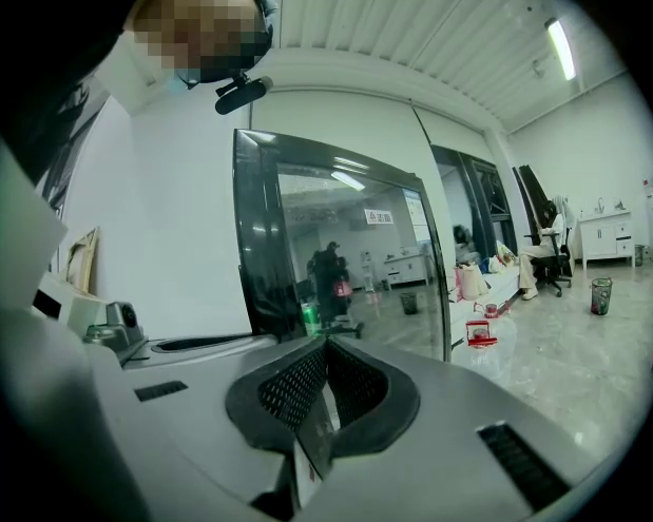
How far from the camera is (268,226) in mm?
150

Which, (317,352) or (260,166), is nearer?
(317,352)

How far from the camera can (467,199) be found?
5.454 feet

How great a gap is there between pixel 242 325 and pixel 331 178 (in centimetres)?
86.6

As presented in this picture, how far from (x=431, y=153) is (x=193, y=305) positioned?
2473 millimetres

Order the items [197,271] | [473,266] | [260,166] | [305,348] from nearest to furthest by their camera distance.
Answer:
1. [305,348]
2. [260,166]
3. [197,271]
4. [473,266]

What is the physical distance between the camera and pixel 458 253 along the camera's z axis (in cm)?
158.6

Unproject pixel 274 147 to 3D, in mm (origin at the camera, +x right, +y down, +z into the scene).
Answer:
(-61, -134, 159)

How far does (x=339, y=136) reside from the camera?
1154 millimetres

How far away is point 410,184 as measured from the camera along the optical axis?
0.30m

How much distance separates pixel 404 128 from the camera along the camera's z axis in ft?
4.30

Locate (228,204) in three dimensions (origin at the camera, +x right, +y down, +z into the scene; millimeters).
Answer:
(-562, -325, 803)

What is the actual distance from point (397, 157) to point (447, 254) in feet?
3.40

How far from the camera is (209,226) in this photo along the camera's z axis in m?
0.78

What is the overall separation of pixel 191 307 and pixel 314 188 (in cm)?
98.3

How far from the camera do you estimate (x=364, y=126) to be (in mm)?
1212

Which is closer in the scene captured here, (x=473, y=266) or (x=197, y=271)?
(x=197, y=271)

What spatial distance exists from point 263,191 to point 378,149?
59.55 inches

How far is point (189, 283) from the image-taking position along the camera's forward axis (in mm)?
732

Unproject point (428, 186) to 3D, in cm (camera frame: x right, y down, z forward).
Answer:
(99.5, -73.3, 130.6)

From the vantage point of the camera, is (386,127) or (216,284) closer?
(216,284)

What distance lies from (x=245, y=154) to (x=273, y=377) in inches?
7.80

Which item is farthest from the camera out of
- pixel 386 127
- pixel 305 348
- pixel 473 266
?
pixel 386 127
